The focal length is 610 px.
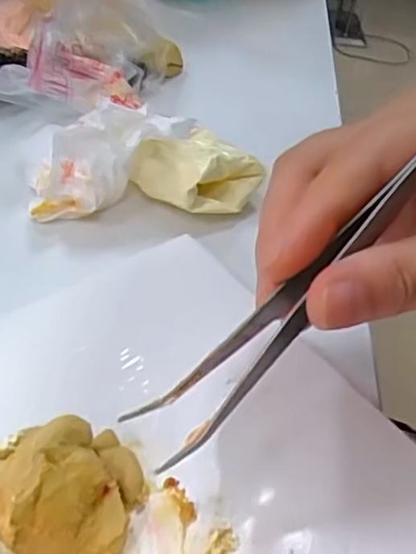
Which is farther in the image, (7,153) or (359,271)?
(7,153)

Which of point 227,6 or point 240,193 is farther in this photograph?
point 227,6

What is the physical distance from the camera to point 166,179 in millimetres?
298

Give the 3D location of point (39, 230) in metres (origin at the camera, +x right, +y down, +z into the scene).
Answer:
(-0.081, -0.023, 0.294)

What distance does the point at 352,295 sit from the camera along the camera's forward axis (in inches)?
6.11

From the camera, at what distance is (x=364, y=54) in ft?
7.990

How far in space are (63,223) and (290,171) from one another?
149mm

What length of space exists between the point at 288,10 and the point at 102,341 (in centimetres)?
40.5

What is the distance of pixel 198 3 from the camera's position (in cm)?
51.8

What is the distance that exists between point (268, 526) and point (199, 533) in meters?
0.020

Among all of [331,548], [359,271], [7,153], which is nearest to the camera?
[359,271]

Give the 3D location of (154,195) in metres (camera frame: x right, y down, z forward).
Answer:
(-0.027, -0.041, 0.304)

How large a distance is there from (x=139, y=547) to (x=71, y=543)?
0.021 meters

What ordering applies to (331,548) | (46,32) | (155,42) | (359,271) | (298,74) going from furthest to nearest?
(298,74)
(155,42)
(46,32)
(331,548)
(359,271)

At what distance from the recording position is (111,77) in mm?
316

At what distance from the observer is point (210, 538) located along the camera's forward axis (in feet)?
0.593

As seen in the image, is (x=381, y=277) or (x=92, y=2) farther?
(x=92, y=2)

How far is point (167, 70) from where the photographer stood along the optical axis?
0.409 m

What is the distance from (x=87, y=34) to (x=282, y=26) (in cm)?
23.6

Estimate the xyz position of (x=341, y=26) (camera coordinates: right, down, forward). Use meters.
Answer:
(0.555, -1.043, 2.451)

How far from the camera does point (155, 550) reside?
0.179m

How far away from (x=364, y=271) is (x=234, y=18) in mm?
416

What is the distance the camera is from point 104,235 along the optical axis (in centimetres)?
29.7
